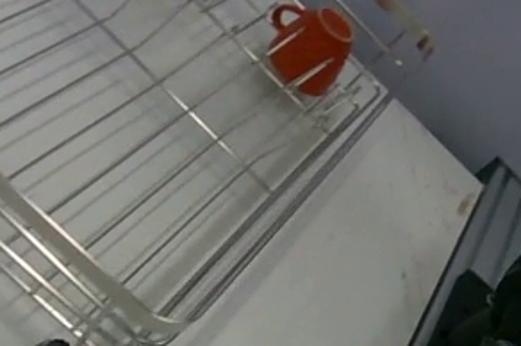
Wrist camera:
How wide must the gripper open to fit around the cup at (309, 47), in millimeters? 68
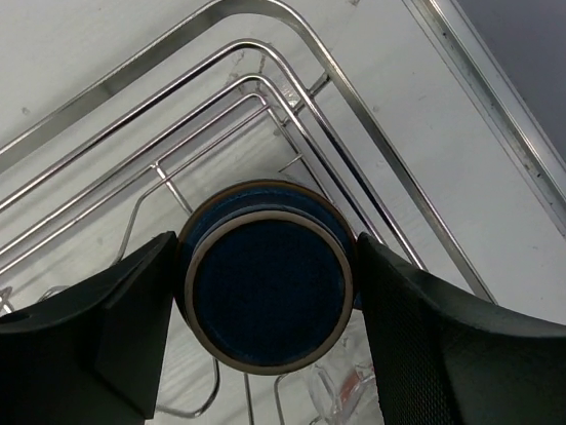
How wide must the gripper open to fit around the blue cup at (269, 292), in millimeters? 56
